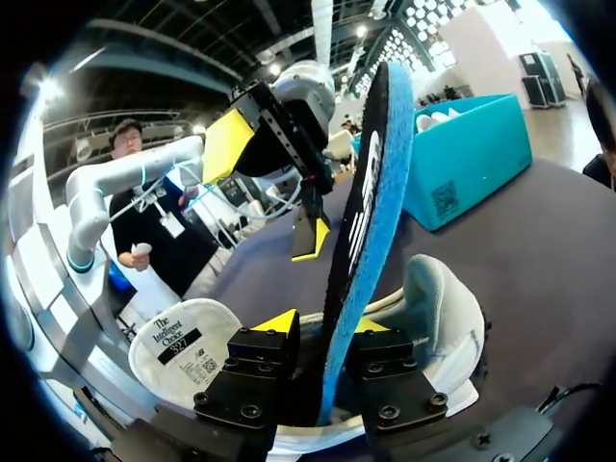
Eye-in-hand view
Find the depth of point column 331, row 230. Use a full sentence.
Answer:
Point column 331, row 230 appears at a camera distance of 47.9 centimetres.
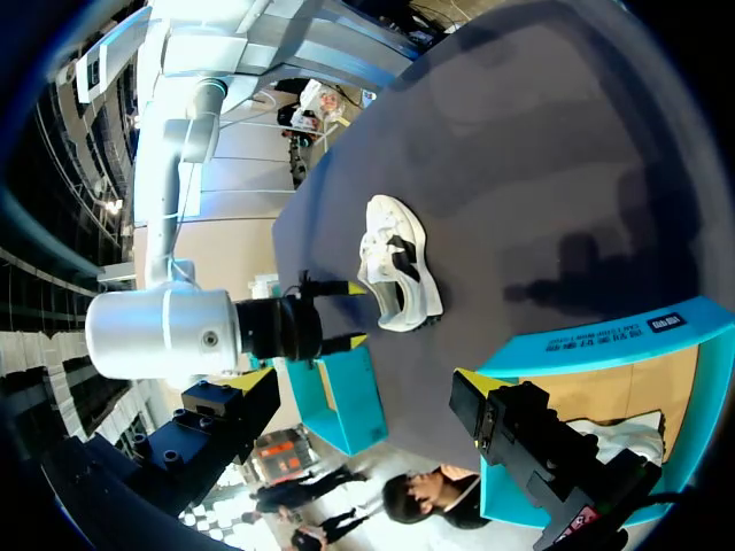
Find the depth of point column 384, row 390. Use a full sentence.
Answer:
Point column 384, row 390 appears at a camera distance of 62.6 centimetres.
